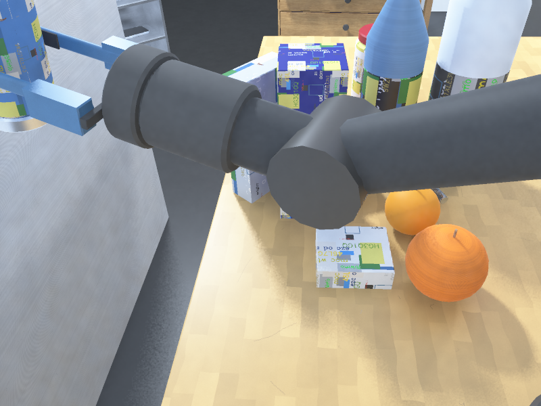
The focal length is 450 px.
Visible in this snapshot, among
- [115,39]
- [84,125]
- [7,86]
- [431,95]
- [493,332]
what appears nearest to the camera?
[84,125]

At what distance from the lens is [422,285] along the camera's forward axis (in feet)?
1.518

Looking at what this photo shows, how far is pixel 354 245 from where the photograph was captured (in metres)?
0.514

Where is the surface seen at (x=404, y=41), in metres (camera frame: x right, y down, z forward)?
(0.157, -0.190, 0.534)

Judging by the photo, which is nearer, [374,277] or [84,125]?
[84,125]

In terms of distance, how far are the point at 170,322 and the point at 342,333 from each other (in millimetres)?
842

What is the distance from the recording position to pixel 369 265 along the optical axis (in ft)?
1.613

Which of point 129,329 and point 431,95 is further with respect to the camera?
point 129,329

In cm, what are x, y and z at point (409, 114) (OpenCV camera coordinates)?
(8.1, -5.1, 26.4)

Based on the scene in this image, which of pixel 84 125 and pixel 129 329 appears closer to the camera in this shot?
pixel 84 125

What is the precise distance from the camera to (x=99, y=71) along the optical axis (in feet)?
3.283

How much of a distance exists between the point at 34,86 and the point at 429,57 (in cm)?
83.7

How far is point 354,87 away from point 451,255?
0.433m

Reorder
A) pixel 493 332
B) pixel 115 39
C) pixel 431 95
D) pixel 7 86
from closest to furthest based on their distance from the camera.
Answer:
pixel 7 86 < pixel 115 39 < pixel 493 332 < pixel 431 95

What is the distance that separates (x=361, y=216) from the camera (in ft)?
1.949

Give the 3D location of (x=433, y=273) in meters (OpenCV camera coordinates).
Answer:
(0.161, 0.069, 0.448)

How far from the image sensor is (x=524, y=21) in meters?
0.513

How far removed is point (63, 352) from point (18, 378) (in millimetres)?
137

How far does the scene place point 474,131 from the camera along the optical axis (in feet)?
0.760

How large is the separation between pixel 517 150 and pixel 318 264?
298 mm

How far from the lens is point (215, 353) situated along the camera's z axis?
450mm

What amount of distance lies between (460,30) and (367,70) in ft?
0.377

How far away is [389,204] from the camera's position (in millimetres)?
545
